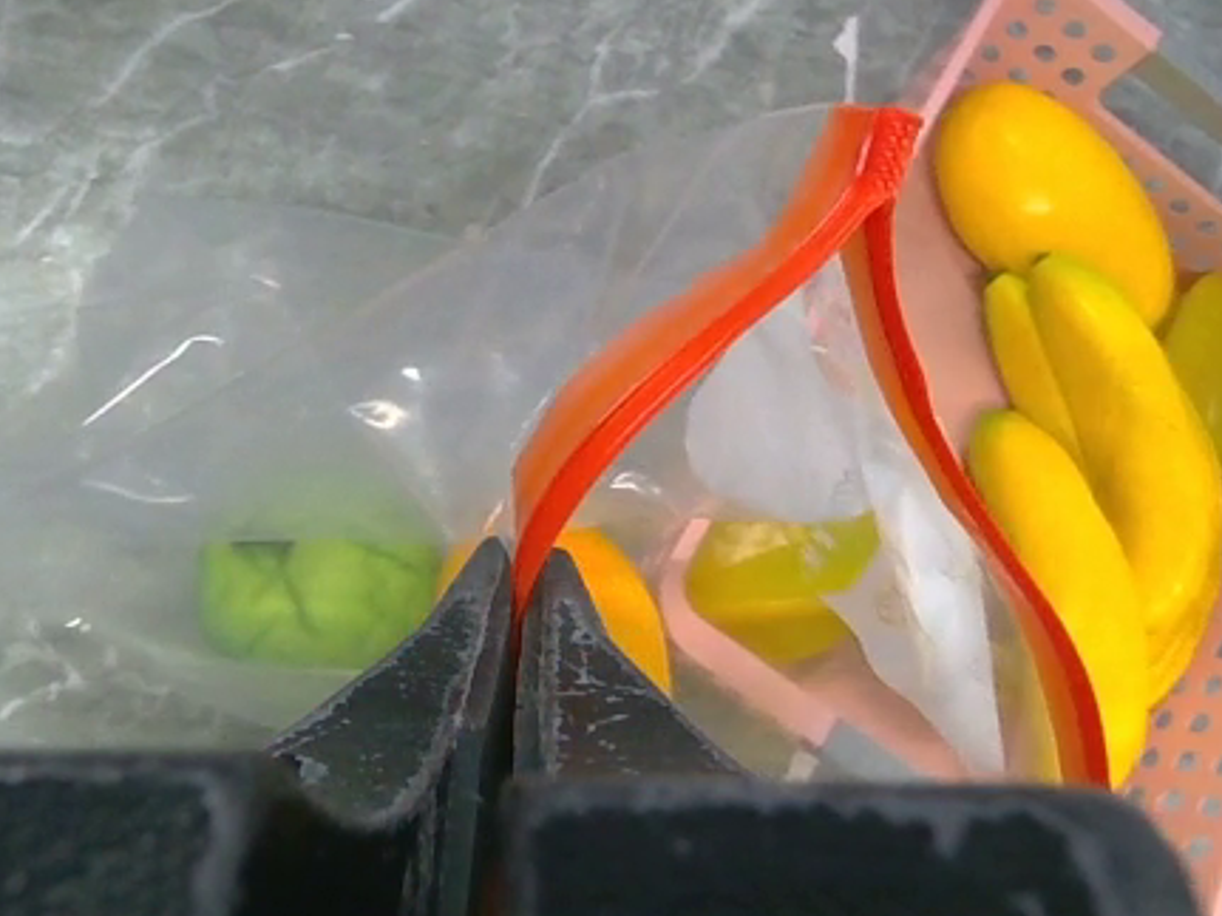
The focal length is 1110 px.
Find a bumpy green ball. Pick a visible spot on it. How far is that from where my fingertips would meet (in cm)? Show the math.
Where the fingertips would meet: at (584, 578), depth ≈ 14.9 cm
Bumpy green ball: at (310, 602), depth ≈ 34.7 cm
Ahead = object depth - fingertip depth = 34.7 - 14.9 = 19.8 cm
Right of the fingertips ≈ -8.4 cm
Down from the fingertips ≈ 3.3 cm
Distance = √(ahead² + right² + down²) = √(19.8² + (-8.4)² + 3.3²) = 21.8 cm
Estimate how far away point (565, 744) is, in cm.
8.7
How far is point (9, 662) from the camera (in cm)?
32.7
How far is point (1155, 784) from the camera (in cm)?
37.9
